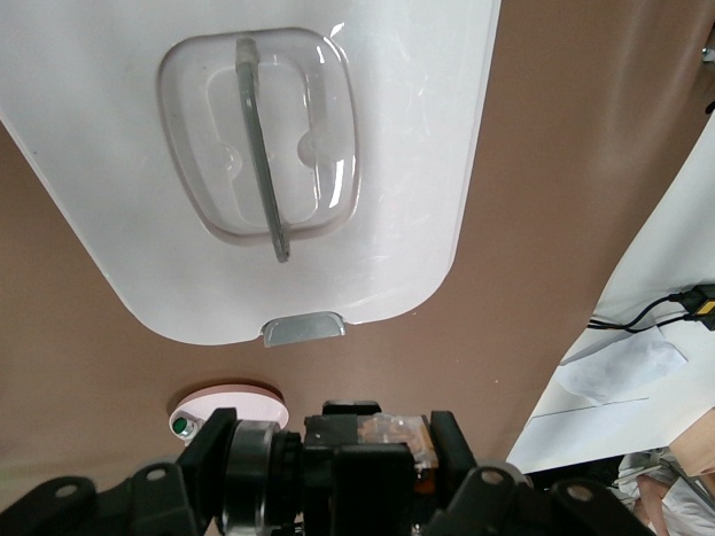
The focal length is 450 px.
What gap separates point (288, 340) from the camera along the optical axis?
0.347m

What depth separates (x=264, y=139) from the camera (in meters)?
0.234

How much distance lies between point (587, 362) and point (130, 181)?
2.727 feet

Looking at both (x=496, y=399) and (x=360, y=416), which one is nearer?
(x=360, y=416)

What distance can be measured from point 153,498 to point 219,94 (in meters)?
0.177

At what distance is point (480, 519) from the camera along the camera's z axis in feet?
0.300

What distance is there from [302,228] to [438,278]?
114mm

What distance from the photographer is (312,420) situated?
0.476 feet

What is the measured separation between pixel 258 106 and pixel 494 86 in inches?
10.18

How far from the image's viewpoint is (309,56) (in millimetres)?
208

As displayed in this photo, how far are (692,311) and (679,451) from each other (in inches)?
32.49

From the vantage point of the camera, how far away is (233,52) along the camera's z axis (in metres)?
0.201

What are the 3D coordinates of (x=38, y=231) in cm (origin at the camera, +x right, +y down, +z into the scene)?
(-30.4, -3.5, 42.4)

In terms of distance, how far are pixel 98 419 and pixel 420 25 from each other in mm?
726

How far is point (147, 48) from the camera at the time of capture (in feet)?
0.636

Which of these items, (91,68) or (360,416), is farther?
(91,68)

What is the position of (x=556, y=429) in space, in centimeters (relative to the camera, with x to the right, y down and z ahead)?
(48.5, 39.6, 106.9)

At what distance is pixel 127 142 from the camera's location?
0.222 metres

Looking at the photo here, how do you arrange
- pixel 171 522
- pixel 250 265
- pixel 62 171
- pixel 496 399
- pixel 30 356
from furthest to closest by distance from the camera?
pixel 496 399, pixel 30 356, pixel 250 265, pixel 62 171, pixel 171 522

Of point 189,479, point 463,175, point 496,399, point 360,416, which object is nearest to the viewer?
point 189,479

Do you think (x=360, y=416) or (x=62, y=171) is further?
(x=62, y=171)

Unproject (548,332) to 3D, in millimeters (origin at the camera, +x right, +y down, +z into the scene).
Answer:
(309, 104, 715)

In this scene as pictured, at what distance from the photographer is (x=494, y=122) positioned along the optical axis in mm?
422
